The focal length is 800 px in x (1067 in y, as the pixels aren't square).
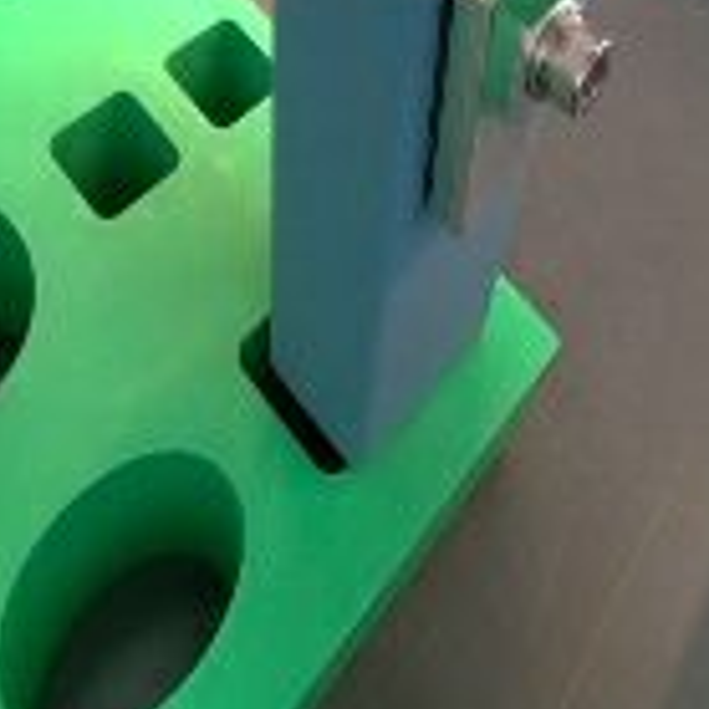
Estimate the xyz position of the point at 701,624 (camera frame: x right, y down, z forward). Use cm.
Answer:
(10.3, 6.0, 24.4)

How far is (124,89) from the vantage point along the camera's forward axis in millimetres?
222

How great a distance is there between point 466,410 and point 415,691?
0.204 feet

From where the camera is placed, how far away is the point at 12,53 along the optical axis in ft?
0.720

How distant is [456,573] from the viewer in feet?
0.777

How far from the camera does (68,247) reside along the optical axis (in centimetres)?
19.8

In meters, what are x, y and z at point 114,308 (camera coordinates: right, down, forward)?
(-0.059, -0.009, 0.194)

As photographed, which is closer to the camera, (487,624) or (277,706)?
(277,706)

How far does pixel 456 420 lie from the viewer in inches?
7.86

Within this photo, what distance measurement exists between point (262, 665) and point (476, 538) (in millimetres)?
92

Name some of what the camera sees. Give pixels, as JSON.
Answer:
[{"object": "green board", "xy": [12, 328]}]

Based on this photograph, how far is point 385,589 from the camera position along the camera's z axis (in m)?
0.188

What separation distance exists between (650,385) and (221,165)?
0.156 meters

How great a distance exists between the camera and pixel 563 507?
252mm

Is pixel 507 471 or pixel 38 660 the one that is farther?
pixel 507 471

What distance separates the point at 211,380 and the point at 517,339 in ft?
0.264

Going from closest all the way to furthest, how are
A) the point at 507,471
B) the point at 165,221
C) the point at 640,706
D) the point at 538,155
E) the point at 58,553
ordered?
the point at 58,553
the point at 165,221
the point at 640,706
the point at 507,471
the point at 538,155

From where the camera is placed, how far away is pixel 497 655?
230 mm
